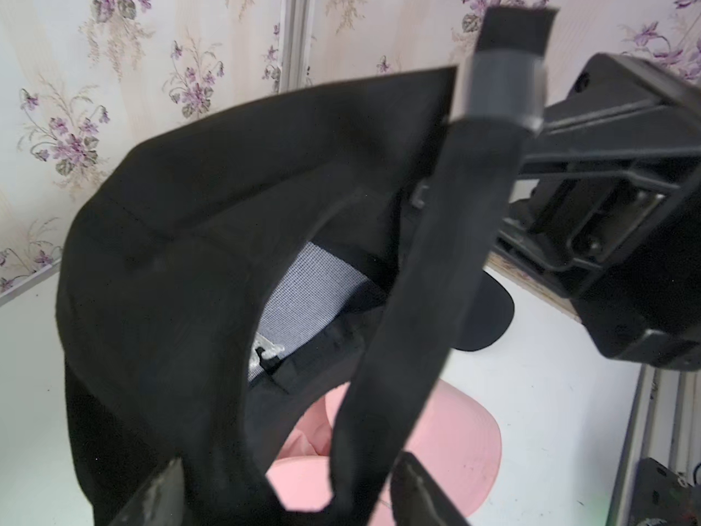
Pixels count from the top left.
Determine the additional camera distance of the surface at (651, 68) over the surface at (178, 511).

81mm.

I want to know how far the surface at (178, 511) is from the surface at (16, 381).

469mm.

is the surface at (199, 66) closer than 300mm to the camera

Nope.

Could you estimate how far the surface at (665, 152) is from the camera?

122mm.

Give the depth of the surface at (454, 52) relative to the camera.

600mm.

